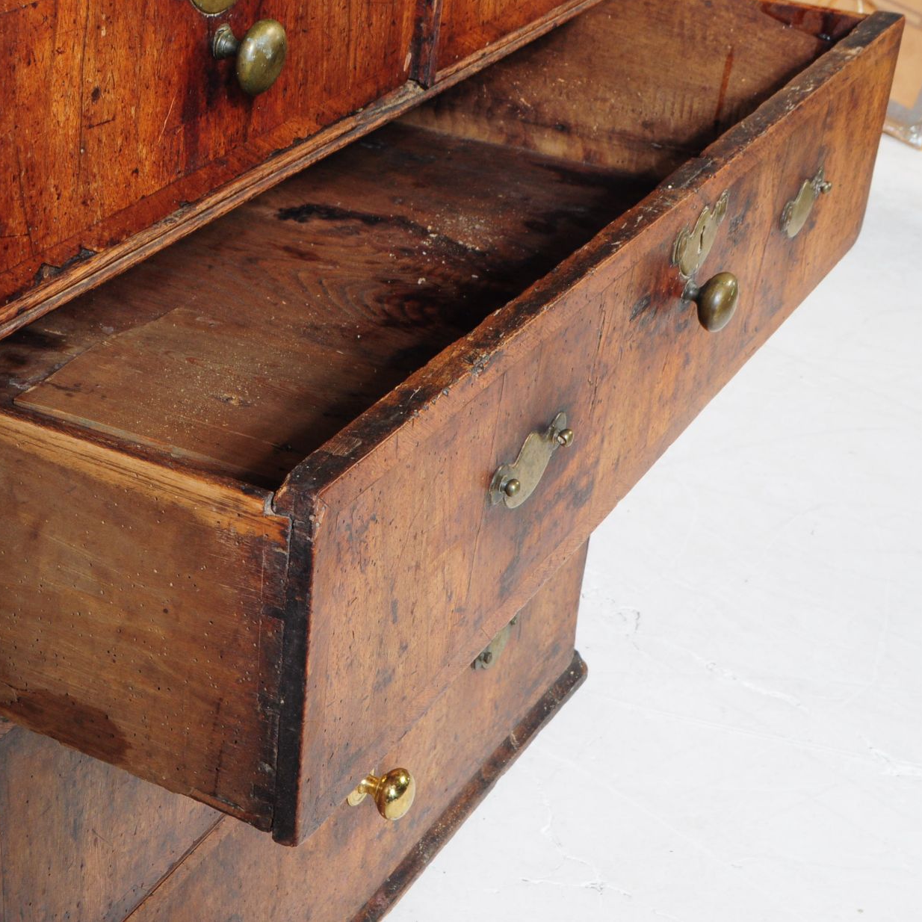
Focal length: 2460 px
Question: Work out how far the point at (212,418) is from the brass hardware on drawer front at (530,463). (Unit: meters)
Answer: 0.20 m

Question: distance the point at (28,773) and the drawer side panel at (122,610)
(Unit: meters)
Answer: 0.24 m

Question: What's the depth of the drawer side panel at (122,610) in this frame (meters)?
Answer: 1.39 m

Question: Depth of the brass hardware on drawer front at (530,463) from the viewer (meters)?
Answer: 1.54 m

